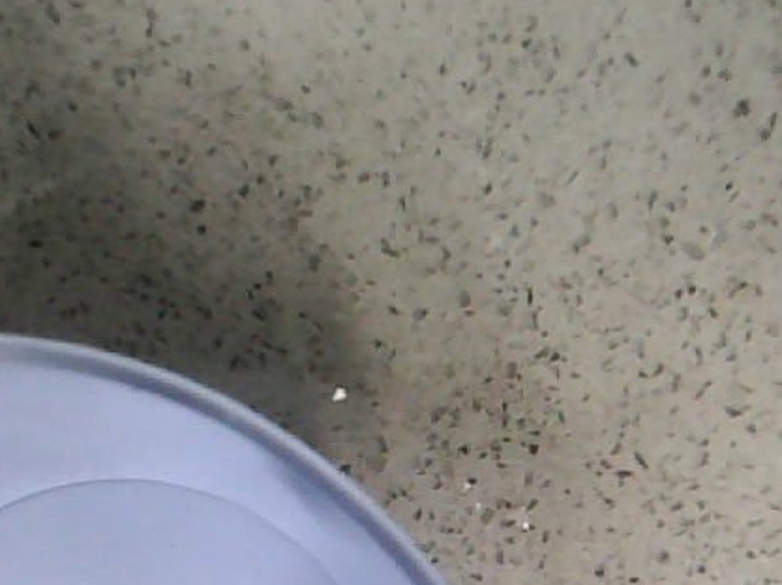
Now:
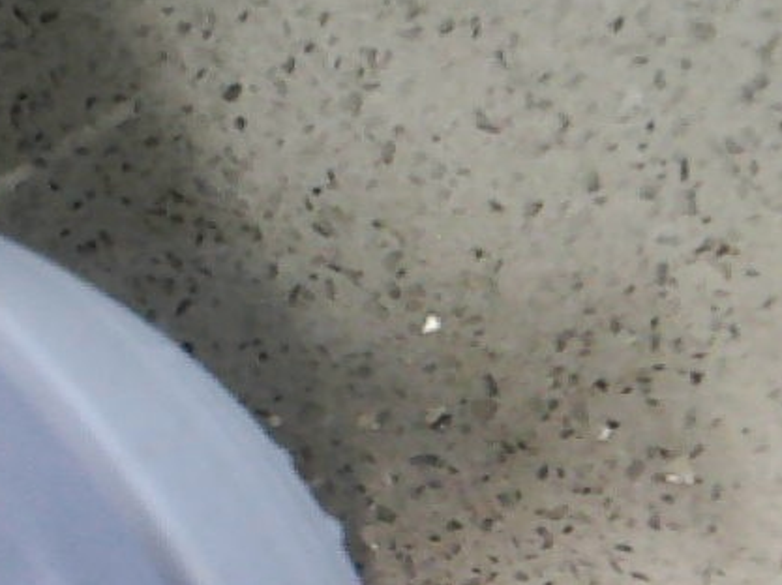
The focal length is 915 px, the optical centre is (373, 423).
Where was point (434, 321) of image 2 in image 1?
[340, 392]
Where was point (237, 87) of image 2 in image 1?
[201, 202]
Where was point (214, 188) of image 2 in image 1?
[177, 277]
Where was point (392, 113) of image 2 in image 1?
[319, 234]
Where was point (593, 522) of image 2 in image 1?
[451, 555]
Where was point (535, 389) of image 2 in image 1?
[414, 449]
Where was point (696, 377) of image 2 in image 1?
[532, 449]
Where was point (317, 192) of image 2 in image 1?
[258, 286]
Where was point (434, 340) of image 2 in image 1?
[339, 407]
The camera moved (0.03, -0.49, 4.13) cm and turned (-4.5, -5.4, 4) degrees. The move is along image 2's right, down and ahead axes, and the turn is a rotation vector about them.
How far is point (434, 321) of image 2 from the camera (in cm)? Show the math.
Same point in image 1: (340, 392)
Lens distortion: small
Corrected for the turn = (340, 392) rotated by (4.5, 5.4, -4) degrees = (422, 319)
Parallax in x = 422 - 434 = -12 px
Pixels from centre = 422 - 373 = 49 px
Depth = (focal length * move right - pixels from centre * move ahead) / parallax = (915 * 0.03 - 49 * 4.13) / (-12) = (27.45 - 202.37) / (-12) = -174.92 / (-12) = 14.6 cm
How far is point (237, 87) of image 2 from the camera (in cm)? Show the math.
Same point in image 1: (201, 202)
Lens distortion: small
Corrected for the turn = (201, 202) rotated by (4.5, 5.4, -4) degrees = (269, 138)
Parallax in y = 138 - 87 = 51 px
Pixels from centre = 138 - 423 = -285 px
Depth = (focal length * move down - pixels from centre * move ahead) / parallax = (915 * (-0.49) - (-285) * 4.13) / 51 = (-448.35 - (-1177.05)) / 51 = 728.7 / 51 = 14.3 cm
